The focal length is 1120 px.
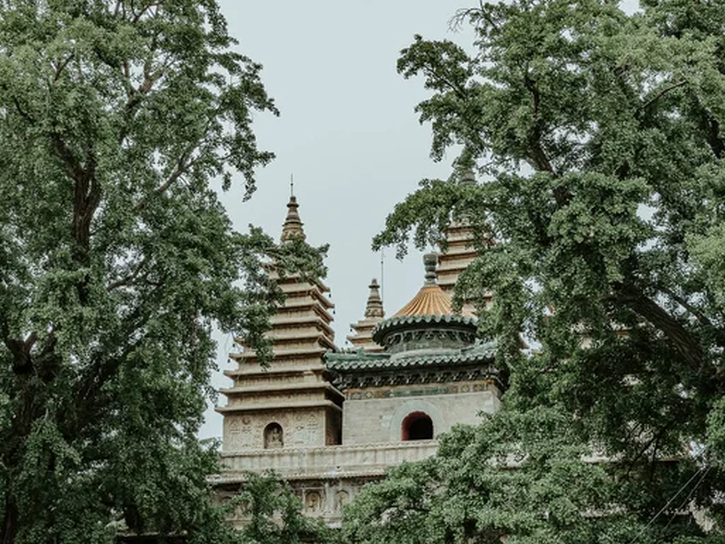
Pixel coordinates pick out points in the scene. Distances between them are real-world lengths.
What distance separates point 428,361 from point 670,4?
13.3m

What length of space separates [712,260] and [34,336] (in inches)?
352

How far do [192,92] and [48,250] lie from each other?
10.5ft

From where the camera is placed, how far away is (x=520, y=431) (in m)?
14.6

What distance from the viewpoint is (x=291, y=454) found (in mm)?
25552

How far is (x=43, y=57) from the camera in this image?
47.9 ft

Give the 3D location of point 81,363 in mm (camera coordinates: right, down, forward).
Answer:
(-4008, 1309, 16043)

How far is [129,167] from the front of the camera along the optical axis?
15.3 metres

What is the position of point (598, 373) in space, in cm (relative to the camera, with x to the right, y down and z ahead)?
(343, 148, 1631)

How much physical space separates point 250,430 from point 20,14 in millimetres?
16390

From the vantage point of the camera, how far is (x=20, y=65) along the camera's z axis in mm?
14336

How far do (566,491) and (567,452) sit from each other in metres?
0.50

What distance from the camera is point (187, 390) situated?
1598cm

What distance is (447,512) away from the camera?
45.8 ft

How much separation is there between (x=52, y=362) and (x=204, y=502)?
122 inches

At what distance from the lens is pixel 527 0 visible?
16148 millimetres

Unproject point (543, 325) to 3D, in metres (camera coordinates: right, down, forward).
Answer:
(2.38, 0.71, 14.78)

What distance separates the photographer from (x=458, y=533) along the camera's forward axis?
14.1 metres
